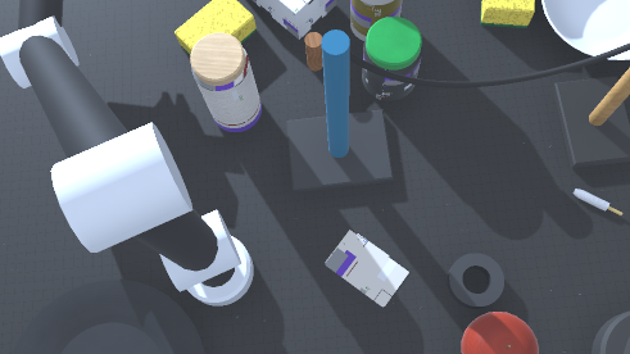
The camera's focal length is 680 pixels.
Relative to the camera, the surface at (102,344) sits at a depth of 78 cm.
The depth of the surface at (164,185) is 41 cm.
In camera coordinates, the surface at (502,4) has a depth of 86 cm.
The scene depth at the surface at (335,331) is 78 cm.
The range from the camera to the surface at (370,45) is 78 cm.
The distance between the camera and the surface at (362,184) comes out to 83 cm.
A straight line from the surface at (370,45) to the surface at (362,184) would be 17 cm long.
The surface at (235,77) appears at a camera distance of 73 cm.
